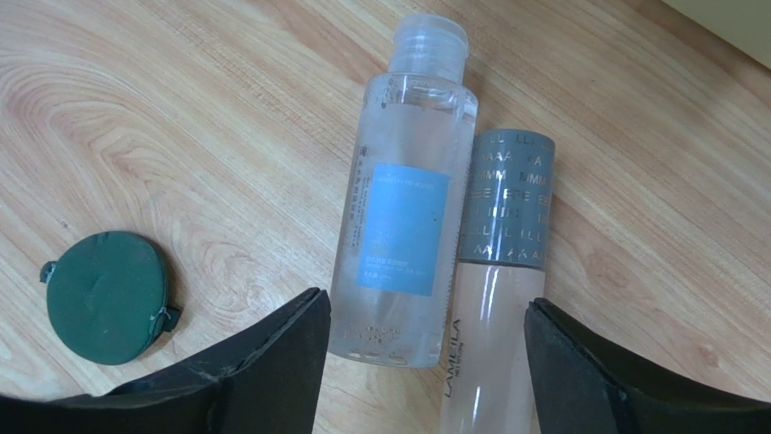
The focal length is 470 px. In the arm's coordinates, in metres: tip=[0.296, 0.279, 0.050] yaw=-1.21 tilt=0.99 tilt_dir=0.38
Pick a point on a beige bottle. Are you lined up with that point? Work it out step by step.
Beige bottle: pixel (504, 225)
Going straight down, the gripper lands at: (427, 309)
Error right in the image ≈ 0.025 m
Error up in the image ≈ 0.027 m
Image right, in the arm's axes = (cos(yaw), sin(yaw)) = (cos(-1.21), sin(-1.21)) = (0.353, -0.936)
Image up, in the arm's axes = (-sin(yaw), cos(yaw)) = (0.936, 0.353)
Move = error right × image right + error up × image up = 0.025 × (0.353, -0.936) + 0.027 × (0.936, 0.353) = (0.034, -0.014) m
Goal = tip + move = (0.296, 0.279) + (0.034, -0.014) = (0.330, 0.265) m
Length of the move = √(0.034² + (-0.014)²) = 0.037 m
Lined up (within 0.02 m)? 0.037 ≥ 0.02, so no
